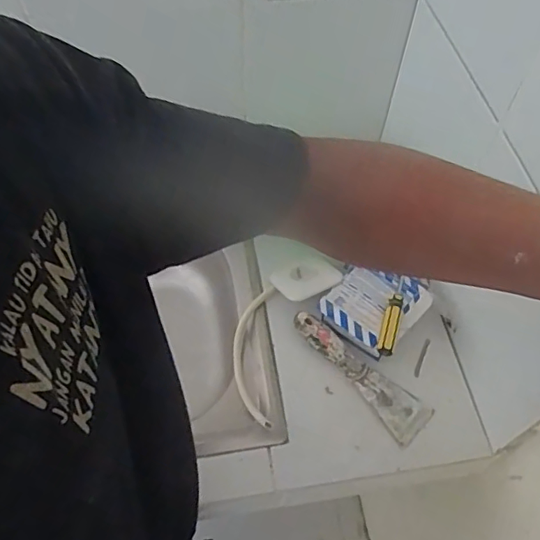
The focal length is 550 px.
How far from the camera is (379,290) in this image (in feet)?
2.325

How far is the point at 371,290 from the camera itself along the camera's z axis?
71.1cm

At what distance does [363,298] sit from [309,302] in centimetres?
7.0

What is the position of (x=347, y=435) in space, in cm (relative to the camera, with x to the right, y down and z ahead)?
(9.1, 19.5, 64.7)

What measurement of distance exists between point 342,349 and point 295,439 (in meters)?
0.123

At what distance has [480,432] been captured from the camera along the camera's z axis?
2.154ft

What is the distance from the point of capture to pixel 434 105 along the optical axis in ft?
2.273

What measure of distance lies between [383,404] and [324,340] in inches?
4.12

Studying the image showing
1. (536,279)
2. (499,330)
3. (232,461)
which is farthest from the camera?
(499,330)

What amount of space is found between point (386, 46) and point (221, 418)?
1.659 feet

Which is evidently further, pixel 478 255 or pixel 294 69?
pixel 294 69

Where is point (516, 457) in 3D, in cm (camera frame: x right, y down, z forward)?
(28.3, 21.5, 62.6)

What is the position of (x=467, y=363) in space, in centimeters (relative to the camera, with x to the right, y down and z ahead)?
(25.5, 12.1, 70.6)

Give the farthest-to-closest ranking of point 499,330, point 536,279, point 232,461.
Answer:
point 499,330
point 232,461
point 536,279

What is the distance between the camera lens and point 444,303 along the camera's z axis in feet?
2.353

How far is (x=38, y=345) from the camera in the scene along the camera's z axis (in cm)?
23.1

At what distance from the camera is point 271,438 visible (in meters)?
0.644

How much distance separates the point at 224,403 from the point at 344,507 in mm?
822

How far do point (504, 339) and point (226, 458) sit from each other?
37.7 cm

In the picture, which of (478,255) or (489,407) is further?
(489,407)

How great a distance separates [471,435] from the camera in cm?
65.4

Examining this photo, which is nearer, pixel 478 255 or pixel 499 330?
pixel 478 255

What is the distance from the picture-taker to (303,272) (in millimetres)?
753
